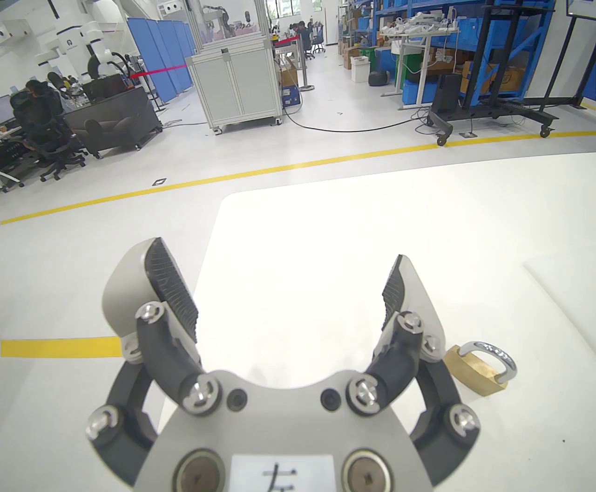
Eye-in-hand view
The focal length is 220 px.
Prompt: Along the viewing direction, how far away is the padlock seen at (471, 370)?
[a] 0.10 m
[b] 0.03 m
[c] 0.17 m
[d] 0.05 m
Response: c

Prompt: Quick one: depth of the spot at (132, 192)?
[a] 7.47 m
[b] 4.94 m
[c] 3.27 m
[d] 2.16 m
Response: d

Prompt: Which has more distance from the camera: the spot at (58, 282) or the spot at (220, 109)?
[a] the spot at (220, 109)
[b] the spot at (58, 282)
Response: a

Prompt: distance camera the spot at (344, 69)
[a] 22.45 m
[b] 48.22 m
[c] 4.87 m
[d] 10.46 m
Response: c

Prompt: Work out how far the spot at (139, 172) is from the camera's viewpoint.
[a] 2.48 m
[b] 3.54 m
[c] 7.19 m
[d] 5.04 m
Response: a

